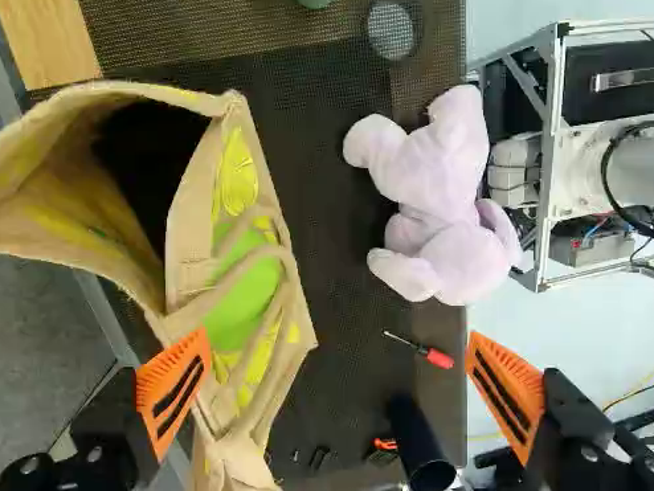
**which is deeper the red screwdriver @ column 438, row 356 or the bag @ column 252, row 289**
The red screwdriver, by depth.

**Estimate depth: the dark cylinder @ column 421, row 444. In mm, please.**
539 mm.

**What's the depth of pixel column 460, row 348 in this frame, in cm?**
Somewhere near 65.1 cm.

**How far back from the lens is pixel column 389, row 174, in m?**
It's roughly 0.428 m from the lens.

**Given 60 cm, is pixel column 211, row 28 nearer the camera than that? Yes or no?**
yes

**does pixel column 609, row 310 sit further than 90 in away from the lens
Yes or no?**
no

